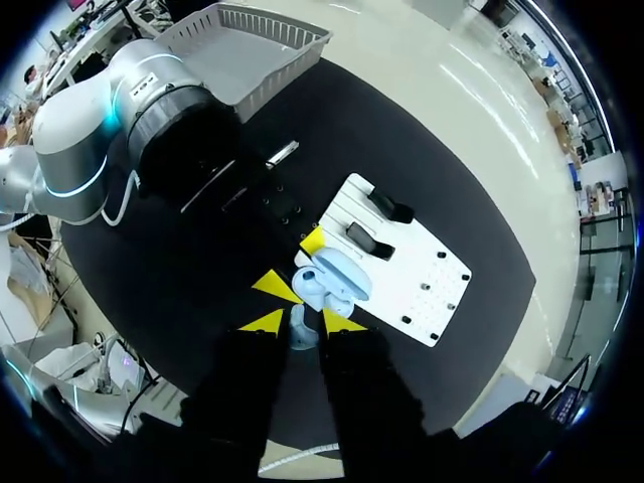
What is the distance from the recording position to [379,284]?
28.7 centimetres

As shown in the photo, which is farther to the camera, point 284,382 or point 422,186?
point 422,186

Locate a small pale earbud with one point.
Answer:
(299, 328)

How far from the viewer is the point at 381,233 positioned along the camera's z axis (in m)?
0.292

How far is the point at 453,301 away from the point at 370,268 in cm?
18.2

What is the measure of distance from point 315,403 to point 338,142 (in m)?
0.417

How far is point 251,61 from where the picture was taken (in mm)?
216

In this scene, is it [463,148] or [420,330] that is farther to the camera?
[463,148]

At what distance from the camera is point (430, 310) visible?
294mm

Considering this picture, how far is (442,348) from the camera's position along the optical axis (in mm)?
296

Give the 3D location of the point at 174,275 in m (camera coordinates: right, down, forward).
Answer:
(-0.196, 0.058, 0.260)

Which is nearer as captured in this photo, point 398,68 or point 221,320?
point 221,320

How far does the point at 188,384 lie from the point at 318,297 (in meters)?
0.317

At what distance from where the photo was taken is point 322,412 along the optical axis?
0.268 m

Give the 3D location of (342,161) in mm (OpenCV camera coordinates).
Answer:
(48, -108, 296)

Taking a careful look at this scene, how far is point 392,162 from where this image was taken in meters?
0.305

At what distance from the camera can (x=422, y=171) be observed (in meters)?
0.311

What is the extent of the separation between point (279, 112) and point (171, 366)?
0.453 m
